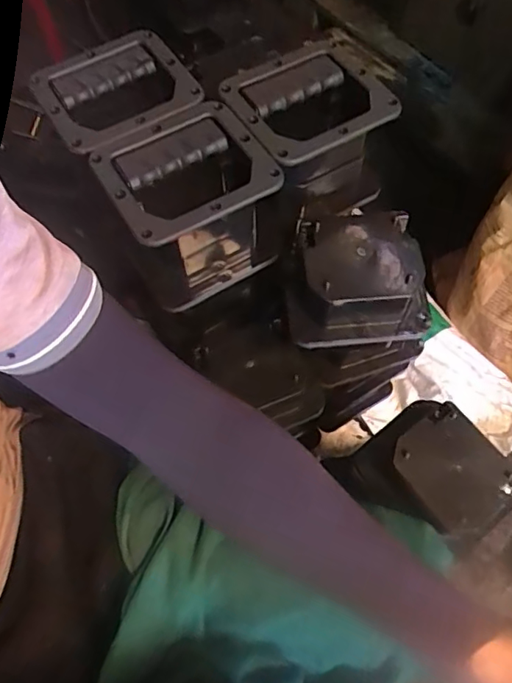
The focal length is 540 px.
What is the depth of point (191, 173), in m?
0.506
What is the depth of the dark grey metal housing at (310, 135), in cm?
60.3
